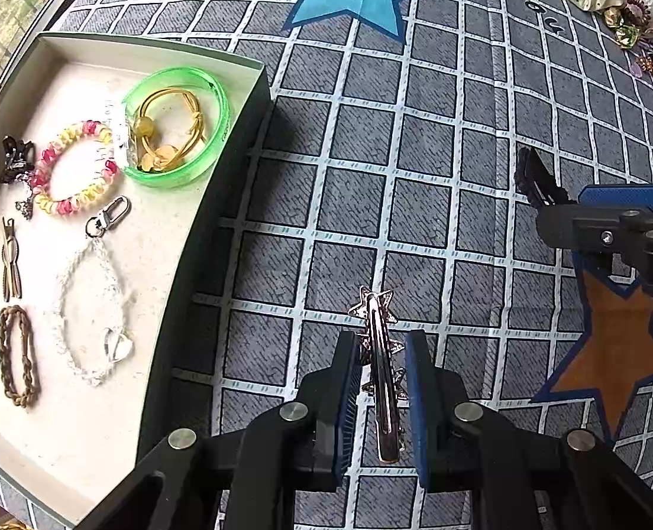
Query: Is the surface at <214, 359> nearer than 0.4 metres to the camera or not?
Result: yes
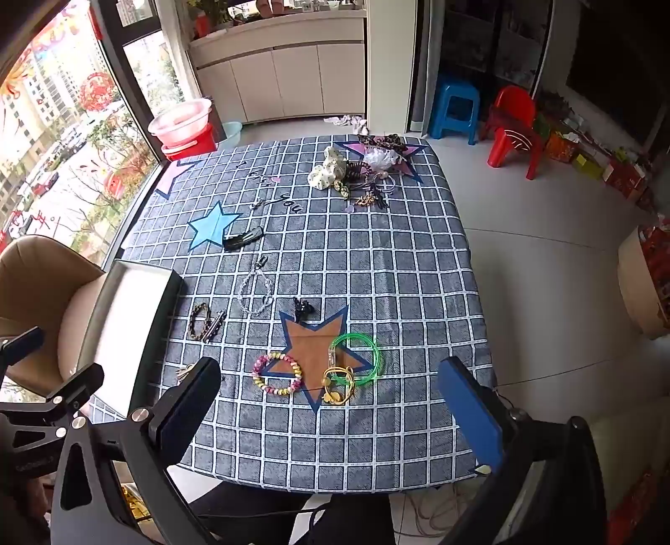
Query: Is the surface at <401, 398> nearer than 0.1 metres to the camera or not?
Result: no
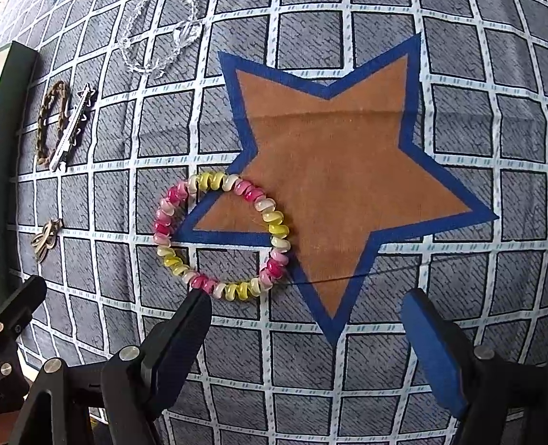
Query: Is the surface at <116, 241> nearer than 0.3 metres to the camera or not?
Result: yes
